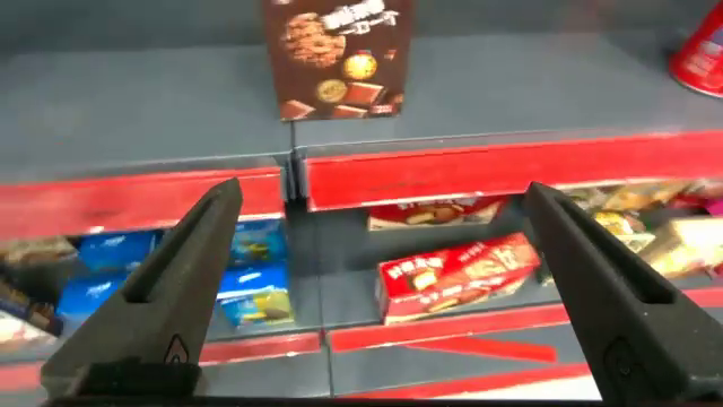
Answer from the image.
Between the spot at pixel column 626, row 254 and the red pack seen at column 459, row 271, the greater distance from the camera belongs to the red pack seen at column 459, row 271.
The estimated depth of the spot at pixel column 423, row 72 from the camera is 317 mm.
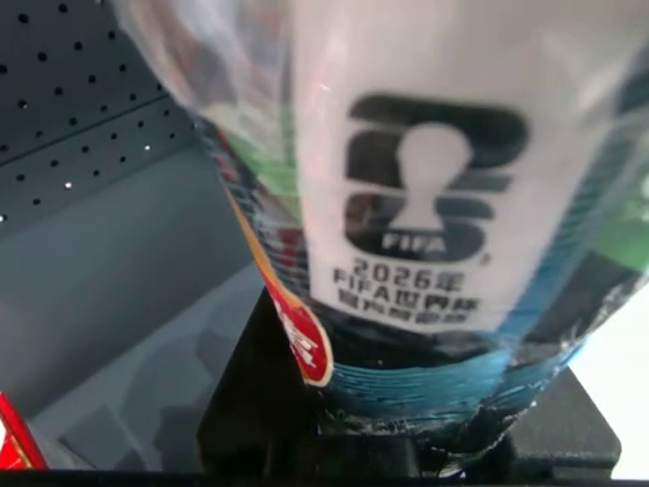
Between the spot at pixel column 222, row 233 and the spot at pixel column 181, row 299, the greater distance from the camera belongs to the spot at pixel column 222, row 233.
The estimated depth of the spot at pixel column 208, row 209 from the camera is 371 mm.
